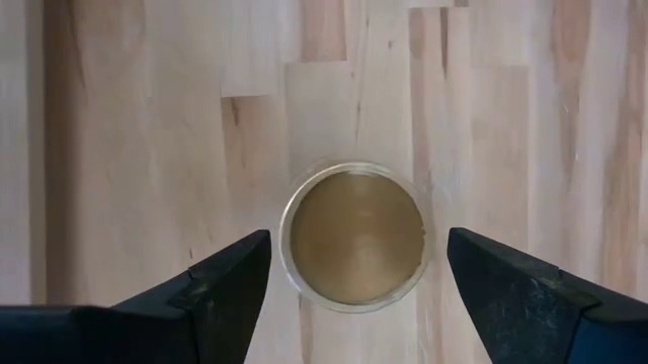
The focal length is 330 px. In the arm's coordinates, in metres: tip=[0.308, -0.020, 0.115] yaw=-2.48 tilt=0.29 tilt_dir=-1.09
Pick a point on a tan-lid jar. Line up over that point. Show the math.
Tan-lid jar: pixel (353, 236)
Where the gripper would land: (352, 233)
Offset right in the image ≈ 0.001 m
Offset up in the image ≈ -0.001 m
Image right, in the arm's axes = (cos(yaw), sin(yaw)) = (cos(-2.48), sin(-2.48)) = (-0.789, -0.614)
Image up, in the arm's axes = (-sin(yaw), cos(yaw)) = (0.614, -0.789)
Move = offset right · image right + offset up · image up = 0.001 · (-0.789, -0.614) + (-0.001) · (0.614, -0.789) = (-0.001, 0.000) m
Goal = tip + move = (0.308, -0.020) + (-0.001, 0.000) = (0.307, -0.020) m
Length of the move = √((-0.001)² + 0.000²) = 0.001 m
Lined up already (within 0.02 m)? 0.001 < 0.02, so yes
